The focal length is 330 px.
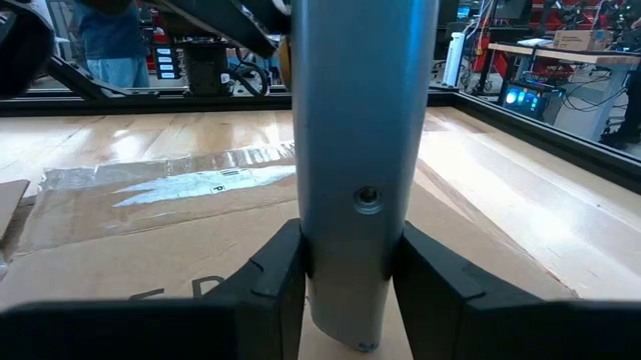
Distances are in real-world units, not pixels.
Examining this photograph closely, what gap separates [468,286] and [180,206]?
0.685ft

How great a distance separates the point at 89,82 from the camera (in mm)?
423

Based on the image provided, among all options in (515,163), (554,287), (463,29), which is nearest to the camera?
(554,287)

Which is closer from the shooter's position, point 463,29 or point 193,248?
point 193,248

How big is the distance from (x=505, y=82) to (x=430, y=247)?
3668mm

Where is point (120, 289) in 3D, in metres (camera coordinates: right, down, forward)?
(-0.097, 0.054, 0.158)

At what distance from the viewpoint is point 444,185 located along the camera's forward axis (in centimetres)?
26.8

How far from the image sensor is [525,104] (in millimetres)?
2869

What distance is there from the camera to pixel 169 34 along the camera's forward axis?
1.316 ft

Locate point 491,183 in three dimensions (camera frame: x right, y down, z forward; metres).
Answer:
(0.144, 0.004, 0.272)

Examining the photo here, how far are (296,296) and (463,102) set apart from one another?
473 millimetres

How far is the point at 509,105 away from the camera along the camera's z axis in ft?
9.935

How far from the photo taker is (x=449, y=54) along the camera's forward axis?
129.96 inches

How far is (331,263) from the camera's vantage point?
0.299 feet

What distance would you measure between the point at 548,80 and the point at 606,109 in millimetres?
512

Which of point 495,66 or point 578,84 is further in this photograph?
point 495,66

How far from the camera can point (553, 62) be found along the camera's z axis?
9.062 feet
